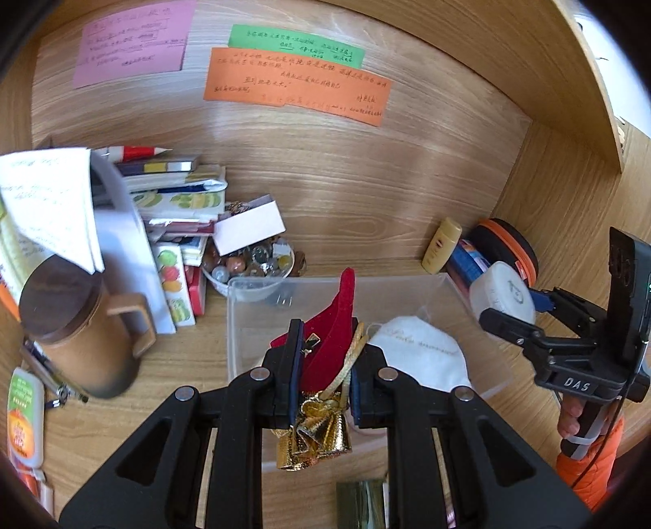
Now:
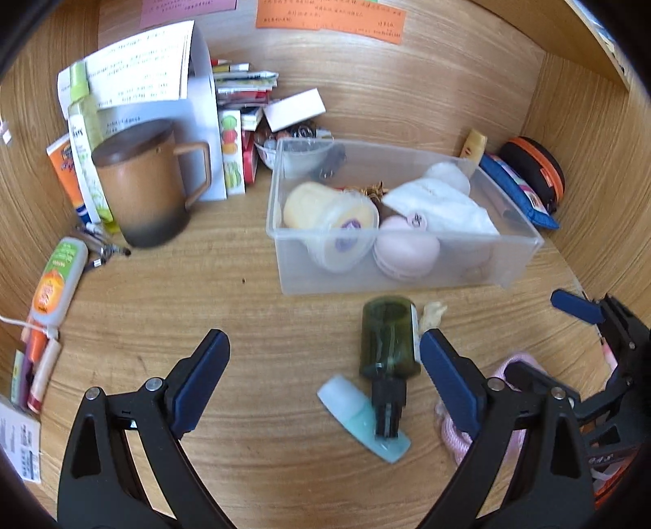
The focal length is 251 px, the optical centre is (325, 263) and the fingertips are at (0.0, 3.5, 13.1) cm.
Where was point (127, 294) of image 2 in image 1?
[97, 449]
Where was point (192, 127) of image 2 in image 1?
[124, 265]
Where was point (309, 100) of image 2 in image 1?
[265, 218]
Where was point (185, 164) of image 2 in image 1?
[124, 316]
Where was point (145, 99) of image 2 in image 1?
[57, 250]
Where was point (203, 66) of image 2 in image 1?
[122, 201]
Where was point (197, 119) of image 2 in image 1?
[129, 256]
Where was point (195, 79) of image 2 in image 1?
[117, 214]
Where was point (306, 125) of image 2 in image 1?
[262, 245]
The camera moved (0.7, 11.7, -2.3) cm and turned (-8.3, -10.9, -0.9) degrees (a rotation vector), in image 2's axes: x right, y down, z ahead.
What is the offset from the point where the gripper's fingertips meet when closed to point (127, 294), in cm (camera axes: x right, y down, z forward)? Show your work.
Match in image 1: (97, 449)
Lens distortion: too large to triangulate
Depth by eye: about 18.0 cm
Right of the camera: about -18.5 cm
Down from the camera: about 2.9 cm
From the fingertips = (right, down, depth) - fingertips = (-18.5, 2.9, 18.0) - (0.0, 3.5, 13.1) = (-18.5, -0.6, 4.9) cm
Between the fingers? no
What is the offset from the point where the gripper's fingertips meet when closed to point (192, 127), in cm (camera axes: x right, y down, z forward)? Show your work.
Match in image 1: (124, 265)
Lens distortion: too large to triangulate
Depth by eye: about 20.7 cm
Right of the camera: about -13.9 cm
Down from the camera: about -14.2 cm
From the fingertips = (right, down, depth) - fingertips = (-13.9, -14.2, 20.7) - (0.0, 3.5, 13.1) = (-13.9, -17.7, 7.6) cm
Between the fingers? no
